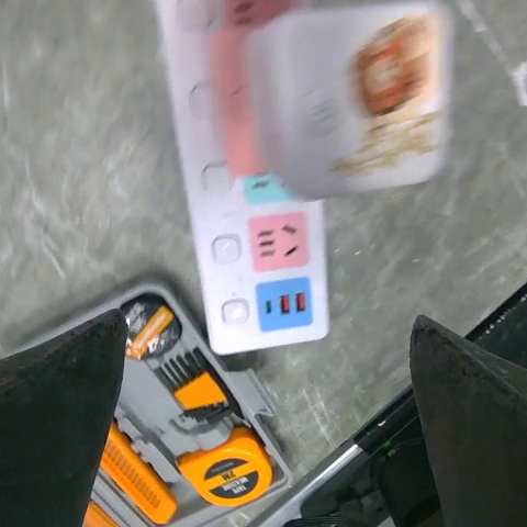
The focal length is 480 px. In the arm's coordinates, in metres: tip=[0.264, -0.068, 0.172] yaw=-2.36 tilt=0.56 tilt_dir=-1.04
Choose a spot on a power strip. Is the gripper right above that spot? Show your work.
Power strip: at (258, 230)
Spot straight below the gripper: (242, 218)
Error right in the image ≈ 0.009 m
Error up in the image ≈ -0.008 m
Image right, in the arm's axes = (cos(yaw), sin(yaw)) = (cos(-2.36), sin(-2.36)) = (-0.710, -0.704)
Image up, in the arm's axes = (-sin(yaw), cos(yaw)) = (0.704, -0.710)
Move = error right × image right + error up × image up = 0.009 × (-0.710, -0.704) + (-0.008) × (0.704, -0.710) = (-0.012, -0.001) m
New position = tip + move = (0.264, -0.068) + (-0.012, -0.001) = (0.252, -0.069) m
Length of the move = √((-0.012)² + (-0.001)²) = 0.012 m
Lined up (within 0.02 m)? 0.012 < 0.02, so yes
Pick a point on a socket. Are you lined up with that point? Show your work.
Socket: at (283, 295)
Spot straight below the gripper: (242, 218)
Error right in the image ≈ 0.026 m
Error up in the image ≈ -0.052 m
Image right, in the arm's axes = (cos(yaw), sin(yaw)) = (cos(-2.36), sin(-2.36)) = (-0.710, -0.704)
Image up, in the arm's axes = (-sin(yaw), cos(yaw)) = (0.704, -0.710)
Move = error right × image right + error up × image up = 0.026 × (-0.710, -0.704) + (-0.052) × (0.704, -0.710) = (-0.055, 0.019) m
New position = tip + move = (0.264, -0.068) + (-0.055, 0.019) = (0.209, -0.049) m
Length of the move = √((-0.055)² + 0.019²) = 0.058 m
Lined up (within 0.02 m)? 0.058 ≥ 0.02, so no
